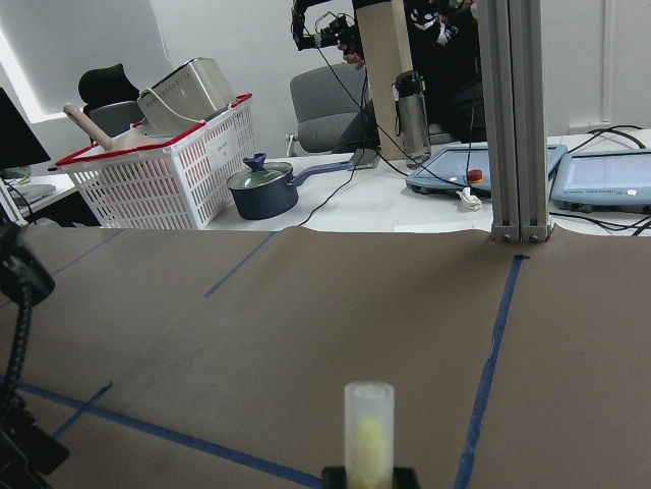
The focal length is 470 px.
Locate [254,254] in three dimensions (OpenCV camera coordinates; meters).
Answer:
(-0.116, 0.018, 0.760)

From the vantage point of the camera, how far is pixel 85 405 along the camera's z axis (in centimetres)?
52.2

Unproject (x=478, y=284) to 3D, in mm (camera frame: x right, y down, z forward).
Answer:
(176, 49, 547)

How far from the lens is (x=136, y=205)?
44.51 inches

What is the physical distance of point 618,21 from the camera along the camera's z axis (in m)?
1.941

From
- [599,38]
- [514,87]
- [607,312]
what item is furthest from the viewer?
[599,38]

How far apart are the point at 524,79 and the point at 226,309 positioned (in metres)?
0.452

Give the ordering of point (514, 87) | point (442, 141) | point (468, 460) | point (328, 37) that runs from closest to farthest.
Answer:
point (468, 460) → point (514, 87) → point (328, 37) → point (442, 141)

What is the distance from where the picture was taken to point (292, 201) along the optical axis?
116.8 cm

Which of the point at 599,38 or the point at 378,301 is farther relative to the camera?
the point at 599,38

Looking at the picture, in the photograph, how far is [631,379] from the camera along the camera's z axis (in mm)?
384

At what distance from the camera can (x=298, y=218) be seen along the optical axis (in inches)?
43.35

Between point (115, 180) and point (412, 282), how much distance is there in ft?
2.680

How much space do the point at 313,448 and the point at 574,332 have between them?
26.5 centimetres

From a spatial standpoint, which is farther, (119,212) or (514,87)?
(119,212)

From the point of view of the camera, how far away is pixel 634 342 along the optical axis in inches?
16.42

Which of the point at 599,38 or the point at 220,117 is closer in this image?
the point at 220,117

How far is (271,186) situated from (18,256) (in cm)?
88.1

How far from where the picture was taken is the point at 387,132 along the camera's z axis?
1.263 meters

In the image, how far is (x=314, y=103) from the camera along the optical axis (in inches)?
98.85

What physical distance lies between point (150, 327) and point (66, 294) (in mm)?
255

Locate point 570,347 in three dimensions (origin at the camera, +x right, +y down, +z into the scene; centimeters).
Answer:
(22.3, 9.6, 43.0)

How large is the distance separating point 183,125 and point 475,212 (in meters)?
0.806
